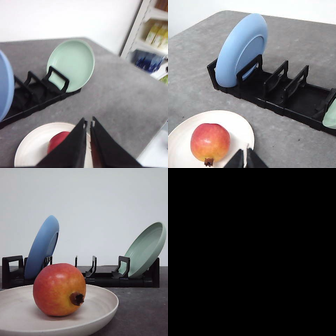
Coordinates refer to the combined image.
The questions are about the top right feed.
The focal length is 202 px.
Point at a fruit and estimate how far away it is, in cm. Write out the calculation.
Location: (210, 141)
Edge pixels: (193, 131), (226, 154)
Size in pixels = √((226 − 193)² + (154 − 131)²) = 40 px
Actual size ≈ 7.9 cm
Distance from the camera = focal length × actual size ÷ size in pixels = 202 × 7.9 ÷ 40 = 39.9 cm
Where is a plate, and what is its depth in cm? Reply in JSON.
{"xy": [175, 154], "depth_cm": 43.7}
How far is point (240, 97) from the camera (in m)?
0.55
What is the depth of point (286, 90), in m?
0.44
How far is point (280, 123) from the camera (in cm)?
46.2
